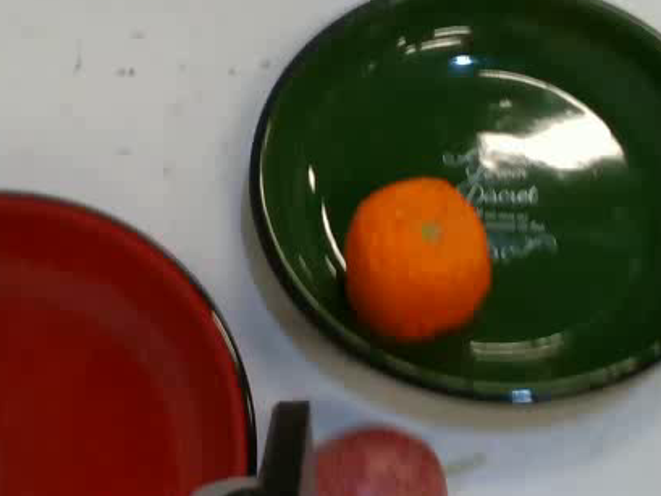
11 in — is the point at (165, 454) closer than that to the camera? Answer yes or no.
no

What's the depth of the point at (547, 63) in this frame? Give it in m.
about 0.501 m

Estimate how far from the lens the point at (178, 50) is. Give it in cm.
about 51.8 cm

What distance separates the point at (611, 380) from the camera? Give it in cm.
about 40.0 cm

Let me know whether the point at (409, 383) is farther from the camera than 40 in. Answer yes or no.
no

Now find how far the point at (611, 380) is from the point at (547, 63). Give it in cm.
about 18.0 cm

